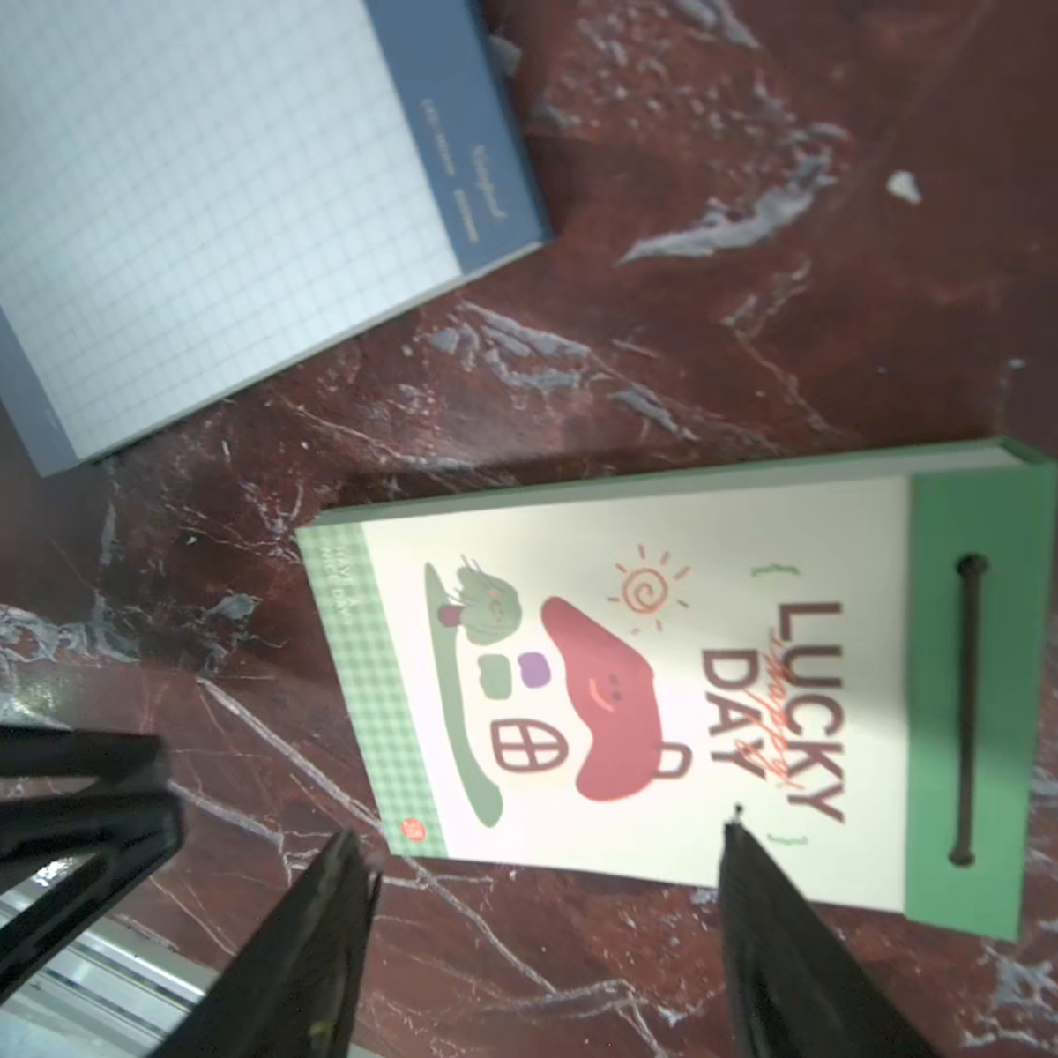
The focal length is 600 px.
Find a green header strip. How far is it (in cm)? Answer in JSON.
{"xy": [337, 553], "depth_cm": 13.8}
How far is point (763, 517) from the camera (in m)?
0.110
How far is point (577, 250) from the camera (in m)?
0.116
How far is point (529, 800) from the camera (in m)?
0.150
